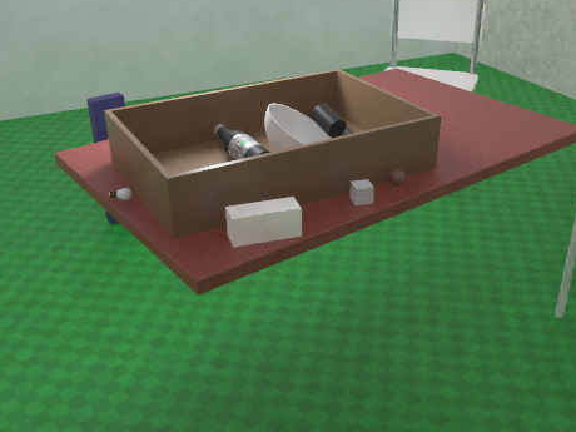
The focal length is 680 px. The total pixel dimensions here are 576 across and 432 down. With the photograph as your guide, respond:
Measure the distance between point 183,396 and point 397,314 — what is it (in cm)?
77.7

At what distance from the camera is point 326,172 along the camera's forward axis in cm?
132.8

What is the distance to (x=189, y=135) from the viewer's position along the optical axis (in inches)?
62.51

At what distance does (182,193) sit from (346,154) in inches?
13.44

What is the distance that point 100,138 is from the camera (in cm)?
271.9

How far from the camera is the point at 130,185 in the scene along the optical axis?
1420 mm

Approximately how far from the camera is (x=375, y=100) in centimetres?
159.4

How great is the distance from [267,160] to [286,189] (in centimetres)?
7.8

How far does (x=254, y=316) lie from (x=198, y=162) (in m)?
0.933

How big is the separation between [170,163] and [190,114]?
134mm

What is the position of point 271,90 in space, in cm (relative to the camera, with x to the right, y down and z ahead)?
(-4.1, -30.3, 164.2)

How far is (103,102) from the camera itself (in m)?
2.668

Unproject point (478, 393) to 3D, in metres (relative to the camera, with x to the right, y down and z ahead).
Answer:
(0.558, 0.519, 1.969)

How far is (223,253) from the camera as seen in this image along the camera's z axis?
1177mm

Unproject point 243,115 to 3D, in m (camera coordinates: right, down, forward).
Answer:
(-0.107, -0.241, 1.634)

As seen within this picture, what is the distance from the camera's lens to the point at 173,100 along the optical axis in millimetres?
1532

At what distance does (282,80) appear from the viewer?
1645mm
